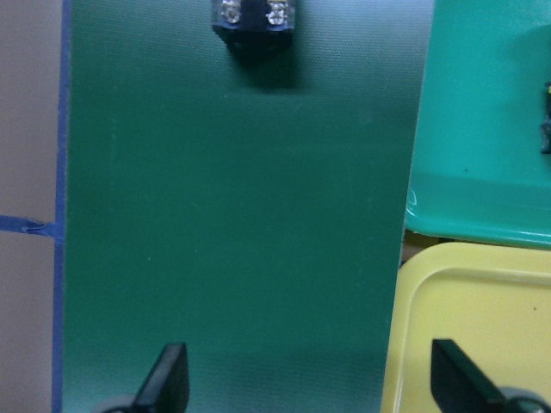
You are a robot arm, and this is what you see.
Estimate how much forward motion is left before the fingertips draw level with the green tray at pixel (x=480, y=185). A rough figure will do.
9 cm
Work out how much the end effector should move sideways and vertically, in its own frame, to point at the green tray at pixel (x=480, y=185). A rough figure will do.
right 11 cm, then up 6 cm
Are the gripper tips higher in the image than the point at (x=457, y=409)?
yes
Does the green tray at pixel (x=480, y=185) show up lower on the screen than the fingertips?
no
